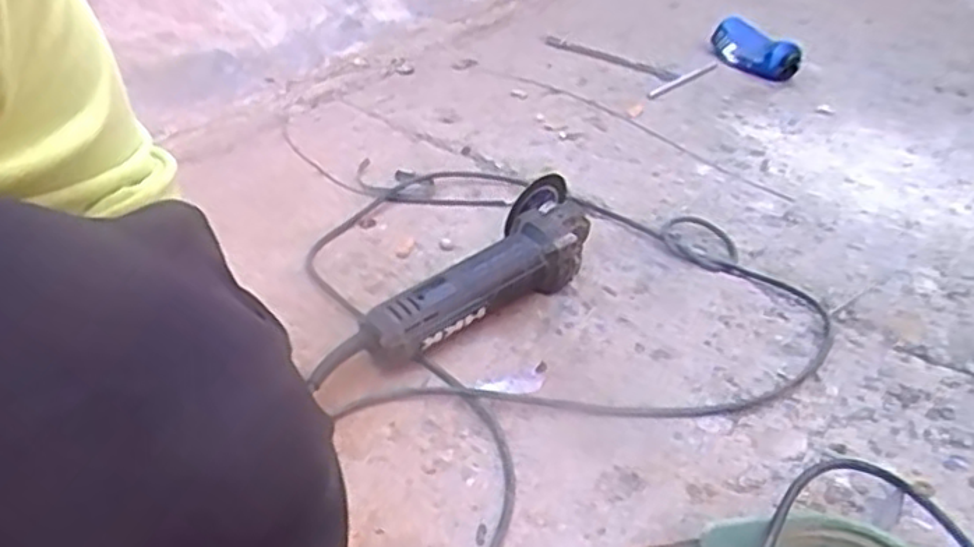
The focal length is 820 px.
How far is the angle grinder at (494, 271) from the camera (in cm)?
80.2
